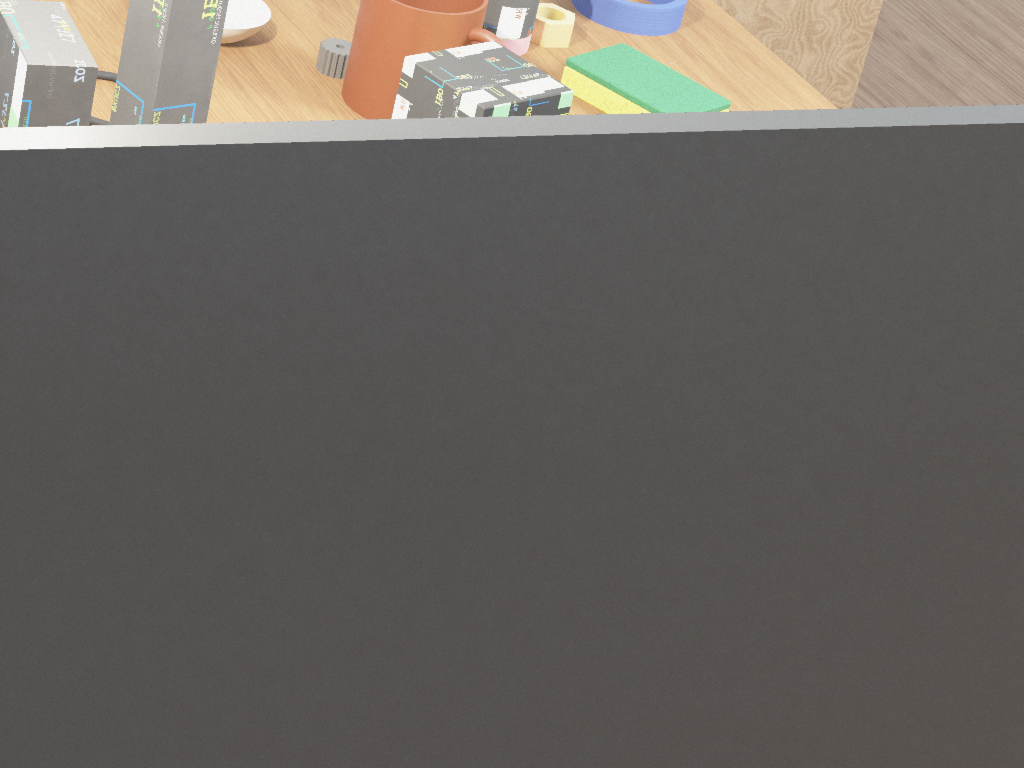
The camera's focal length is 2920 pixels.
The image puts the nut at x=552, y=26 at a depth of 2.3 meters.
The point at x=629, y=105 is at a depth of 2.2 meters.
The sponge at x=635, y=84 lies at roughly 2.2 meters from the camera.
The camera is separated from the gear at x=333, y=57 by 2.2 meters.
The depth of the point at x=53, y=102 is 1.7 meters.
Measured in 3D, the distance from the gear at x=333, y=57 to the nut at x=552, y=26 is 0.2 meters.
Measured from the camera, the point at x=383, y=0 is 2.1 meters away.
The point at x=114, y=39 sits 2.1 meters from the camera.
